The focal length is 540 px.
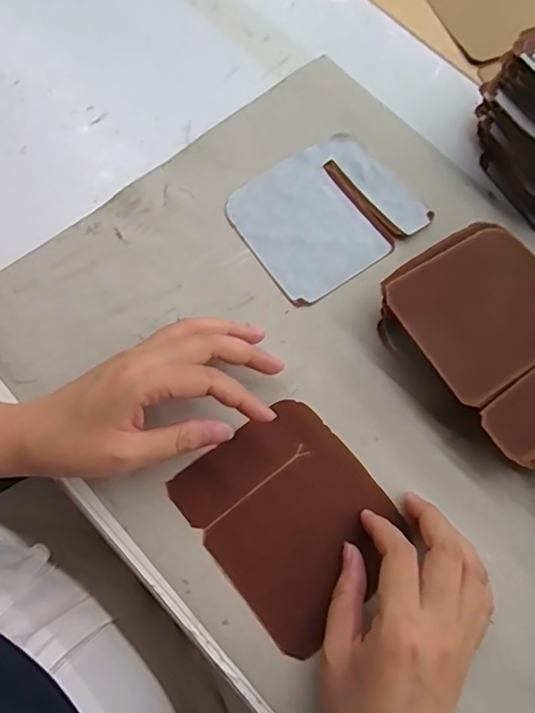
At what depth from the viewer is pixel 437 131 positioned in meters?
0.447

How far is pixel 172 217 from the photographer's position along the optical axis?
40.8 centimetres

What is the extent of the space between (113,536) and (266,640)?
0.362 ft

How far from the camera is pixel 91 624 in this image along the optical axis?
37.0 centimetres

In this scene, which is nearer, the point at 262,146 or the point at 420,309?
the point at 420,309

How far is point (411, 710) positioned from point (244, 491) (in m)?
0.148

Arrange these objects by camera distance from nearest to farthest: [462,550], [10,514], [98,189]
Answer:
1. [462,550]
2. [98,189]
3. [10,514]

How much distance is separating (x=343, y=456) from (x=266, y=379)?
7.3 centimetres

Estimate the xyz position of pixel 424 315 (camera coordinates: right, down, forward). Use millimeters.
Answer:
(102, -26, 348)

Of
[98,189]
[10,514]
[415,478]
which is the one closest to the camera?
[415,478]

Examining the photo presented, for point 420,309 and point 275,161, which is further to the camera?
point 275,161

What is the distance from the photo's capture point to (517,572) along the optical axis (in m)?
0.327

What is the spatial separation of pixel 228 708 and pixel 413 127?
0.496 m

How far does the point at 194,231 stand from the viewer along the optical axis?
40.4 cm

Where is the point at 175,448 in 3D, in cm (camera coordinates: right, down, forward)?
(-5.2, 5.3, 30.6)

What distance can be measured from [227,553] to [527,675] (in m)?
0.194

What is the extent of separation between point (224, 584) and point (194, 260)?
0.223m

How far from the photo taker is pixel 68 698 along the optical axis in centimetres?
33.4

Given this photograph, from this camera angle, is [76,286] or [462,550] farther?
[76,286]

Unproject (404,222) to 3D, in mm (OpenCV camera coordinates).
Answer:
(104, -101, 410)

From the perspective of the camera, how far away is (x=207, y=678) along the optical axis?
0.428 metres

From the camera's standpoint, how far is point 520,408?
1.065ft

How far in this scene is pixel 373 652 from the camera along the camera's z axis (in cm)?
25.9
